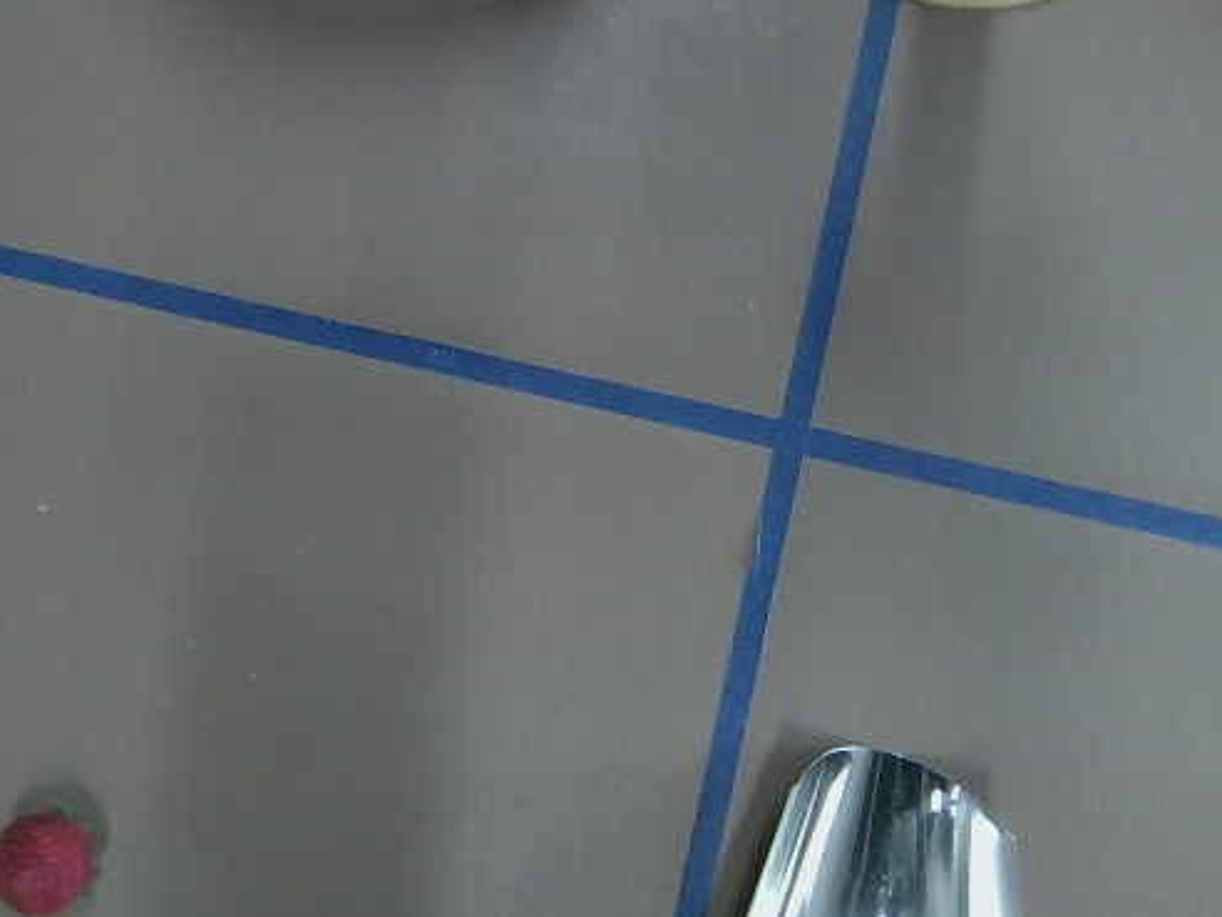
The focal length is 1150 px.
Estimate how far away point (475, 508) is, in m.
0.39
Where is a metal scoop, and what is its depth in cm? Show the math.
Pixel: (885, 893)
Opposite edges: (761, 868), (1017, 868)
Apparent span = 1017 - 761 = 256 px
True span: about 8.2 cm
Depth = focal length * true span / apparent span = 1150 * 8.2 / 256 = 36.8 cm
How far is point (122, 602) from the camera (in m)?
0.39
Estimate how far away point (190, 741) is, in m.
0.38
